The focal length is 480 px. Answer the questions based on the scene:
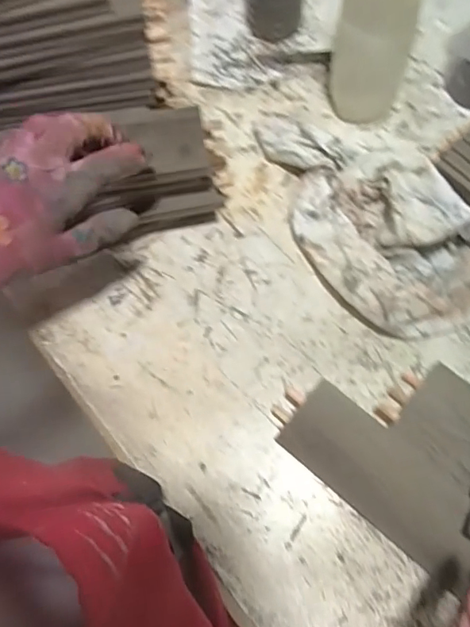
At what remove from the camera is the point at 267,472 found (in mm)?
409

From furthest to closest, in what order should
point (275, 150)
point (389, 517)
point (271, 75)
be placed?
point (271, 75)
point (275, 150)
point (389, 517)

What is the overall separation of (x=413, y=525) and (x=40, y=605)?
11.20 inches

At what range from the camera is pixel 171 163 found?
1.383 feet

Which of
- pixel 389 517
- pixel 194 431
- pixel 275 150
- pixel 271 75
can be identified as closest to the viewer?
pixel 389 517

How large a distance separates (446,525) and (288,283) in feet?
0.84

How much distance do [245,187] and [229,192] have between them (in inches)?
0.78

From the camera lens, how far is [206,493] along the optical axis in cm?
40.7

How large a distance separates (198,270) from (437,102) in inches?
12.92

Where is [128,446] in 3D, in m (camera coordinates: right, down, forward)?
(-0.093, 0.119, 0.426)

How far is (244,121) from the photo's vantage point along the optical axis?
1.824 ft

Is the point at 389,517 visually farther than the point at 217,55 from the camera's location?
No

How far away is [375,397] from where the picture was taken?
423mm

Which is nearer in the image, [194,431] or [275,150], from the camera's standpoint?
[194,431]

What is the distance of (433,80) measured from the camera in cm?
53.7

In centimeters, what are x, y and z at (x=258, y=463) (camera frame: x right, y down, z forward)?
(2.1, 13.2, 41.1)

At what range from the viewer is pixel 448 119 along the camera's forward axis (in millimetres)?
521

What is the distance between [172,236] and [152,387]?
0.16 metres

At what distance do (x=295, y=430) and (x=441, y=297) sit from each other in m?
0.18

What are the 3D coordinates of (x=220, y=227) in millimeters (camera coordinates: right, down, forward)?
(-13, -87, 504)

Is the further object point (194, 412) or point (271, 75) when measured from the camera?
point (271, 75)

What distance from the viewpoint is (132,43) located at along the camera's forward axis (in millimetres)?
404

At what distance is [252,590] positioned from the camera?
37.7 cm
